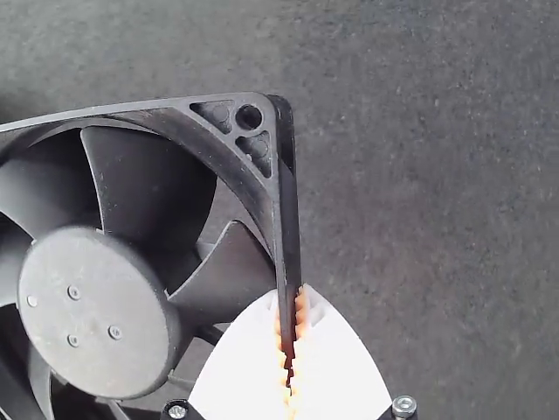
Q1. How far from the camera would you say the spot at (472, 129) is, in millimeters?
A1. About 208 millimeters.

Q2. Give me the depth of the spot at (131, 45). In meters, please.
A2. It's about 0.222 meters away.

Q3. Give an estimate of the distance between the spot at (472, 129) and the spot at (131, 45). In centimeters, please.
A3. 17.4 centimeters

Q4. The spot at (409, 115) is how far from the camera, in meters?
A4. I'd say 0.211 meters.

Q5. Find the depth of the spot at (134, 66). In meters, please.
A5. I'd estimate 0.223 meters.

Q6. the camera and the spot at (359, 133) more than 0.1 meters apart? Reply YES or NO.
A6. YES

